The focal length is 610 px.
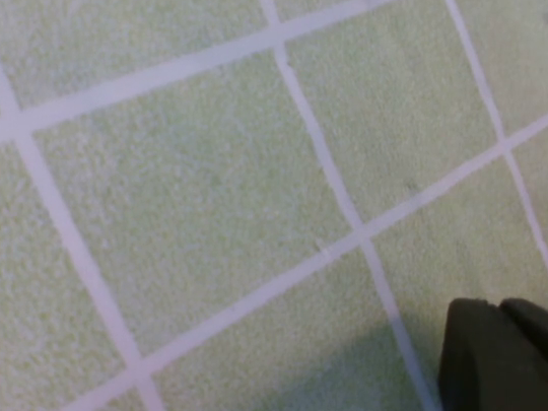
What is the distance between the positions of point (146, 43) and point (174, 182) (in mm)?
23

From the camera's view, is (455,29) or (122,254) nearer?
(122,254)

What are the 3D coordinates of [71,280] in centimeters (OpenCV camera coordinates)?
(-3.0, 1.1, 9.1)

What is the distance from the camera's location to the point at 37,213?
90 mm

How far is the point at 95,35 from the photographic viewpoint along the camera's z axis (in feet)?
0.321

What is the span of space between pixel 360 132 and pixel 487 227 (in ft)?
0.125

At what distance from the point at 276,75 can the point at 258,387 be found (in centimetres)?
5.5

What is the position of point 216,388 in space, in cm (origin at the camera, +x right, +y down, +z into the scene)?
(-0.9, 3.0, 9.9)

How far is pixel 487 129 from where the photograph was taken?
5.42 inches

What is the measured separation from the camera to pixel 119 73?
3.87 inches

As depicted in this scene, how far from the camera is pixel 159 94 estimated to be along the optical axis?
0.100m

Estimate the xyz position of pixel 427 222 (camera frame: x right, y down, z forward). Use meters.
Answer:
(0.031, 0.004, 0.125)

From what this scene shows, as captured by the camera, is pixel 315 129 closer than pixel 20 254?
No

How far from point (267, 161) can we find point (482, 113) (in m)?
0.057

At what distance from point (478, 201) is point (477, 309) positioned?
33 millimetres

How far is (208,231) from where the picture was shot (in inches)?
3.98

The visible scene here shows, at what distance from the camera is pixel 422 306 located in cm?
12.2

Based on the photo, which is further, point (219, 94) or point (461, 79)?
point (461, 79)

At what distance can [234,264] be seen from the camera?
102 mm

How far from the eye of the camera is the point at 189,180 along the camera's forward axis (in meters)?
0.101

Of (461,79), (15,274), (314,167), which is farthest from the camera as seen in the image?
(461,79)

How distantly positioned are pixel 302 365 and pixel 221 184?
0.035 m

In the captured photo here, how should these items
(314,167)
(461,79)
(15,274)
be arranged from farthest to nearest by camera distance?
(461,79), (314,167), (15,274)
